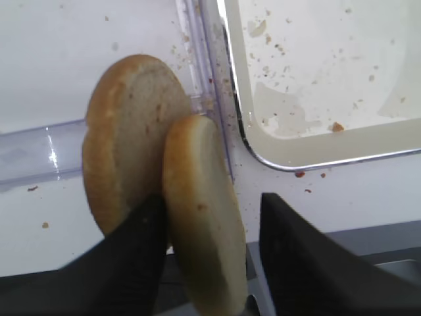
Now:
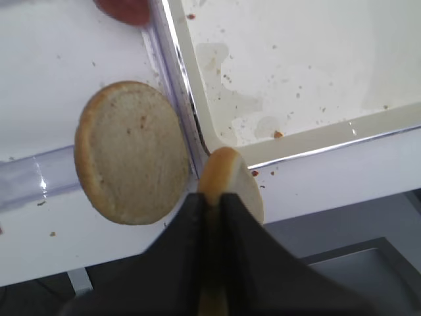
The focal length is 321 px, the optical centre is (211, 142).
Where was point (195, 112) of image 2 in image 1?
[235, 91]
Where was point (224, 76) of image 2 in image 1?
[276, 45]
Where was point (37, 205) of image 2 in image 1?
[28, 190]
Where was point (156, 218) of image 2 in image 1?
hidden
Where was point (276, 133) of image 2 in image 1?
[336, 125]
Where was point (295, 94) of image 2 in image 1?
[367, 76]
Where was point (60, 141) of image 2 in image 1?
[60, 116]
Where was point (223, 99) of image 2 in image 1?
[272, 77]
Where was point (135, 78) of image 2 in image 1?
[159, 41]
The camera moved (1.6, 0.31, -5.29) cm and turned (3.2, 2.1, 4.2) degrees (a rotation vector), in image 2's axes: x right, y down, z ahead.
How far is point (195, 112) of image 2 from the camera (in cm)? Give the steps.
Same point in image 1: (235, 91)
Lens distortion: small
With the camera's turn undone = (235, 91) rotated by (-3.2, -2.1, -4.2) degrees = (220, 108)
Disparity in x = 220 - 195 = 25 px
Pixels from centre = 220 - 211 = 9 px
Depth = (focal length × move right - pixels from centre × move ahead) / disparity = (321 × 1.6 - 9 × (-5.29)) / 25 = (513.6 - (-47.61)) / 25 = 561.21 / 25 = 22.4 cm
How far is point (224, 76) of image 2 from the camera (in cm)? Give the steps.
Same point in image 1: (276, 45)
Lens distortion: small
With the camera's turn undone = (276, 45) rotated by (-3.2, -2.1, -4.2) degrees = (256, 61)
Disparity in x = 256 - 224 = 32 px
Pixels from centre = 256 - 211 = 45 px
Depth = (focal length × move right - pixels from centre × move ahead) / disparity = (321 × 1.6 - 45 × (-5.29)) / 32 = (513.6 - (-238.05)) / 32 = 751.65 / 32 = 23.5 cm
